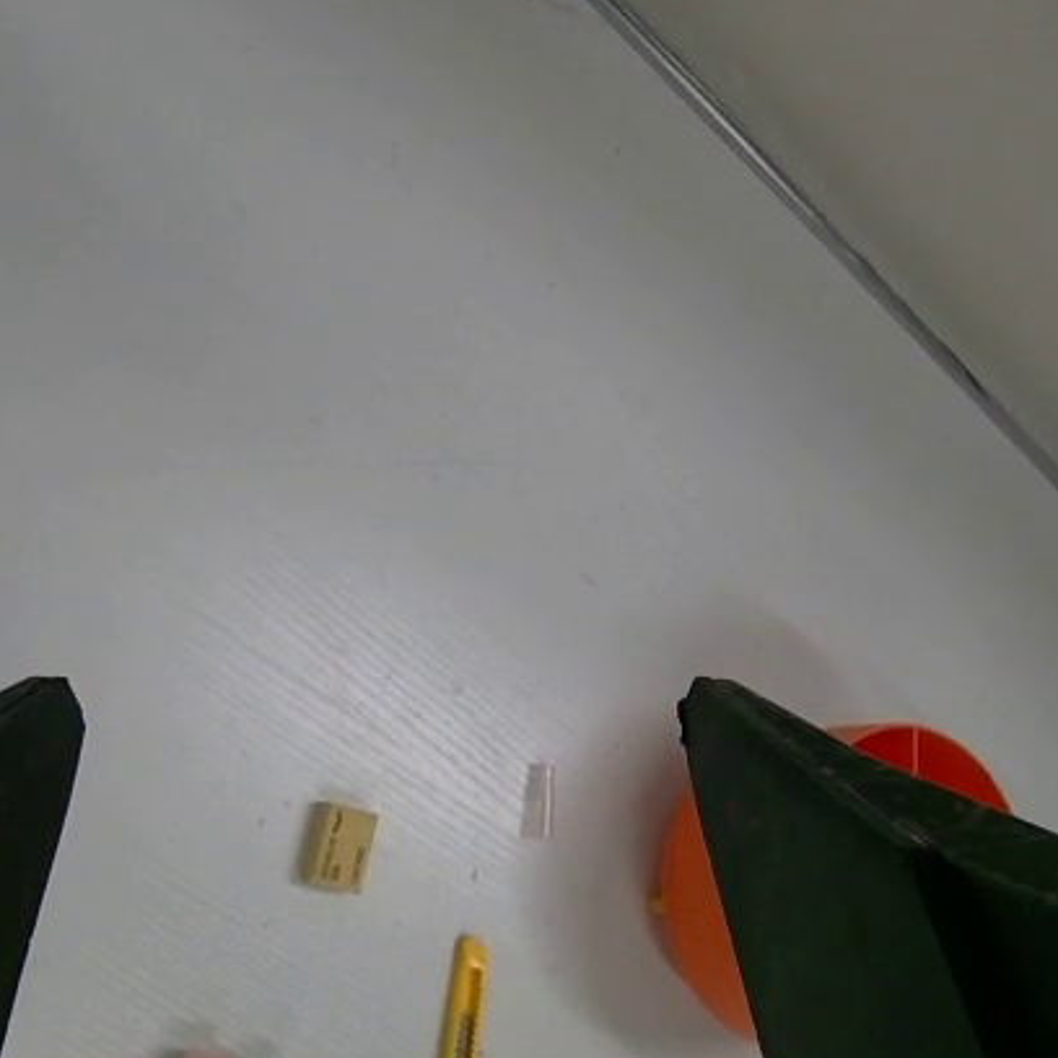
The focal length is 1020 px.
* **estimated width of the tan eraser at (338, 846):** 0.03 meters.
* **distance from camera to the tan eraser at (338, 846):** 0.40 meters.
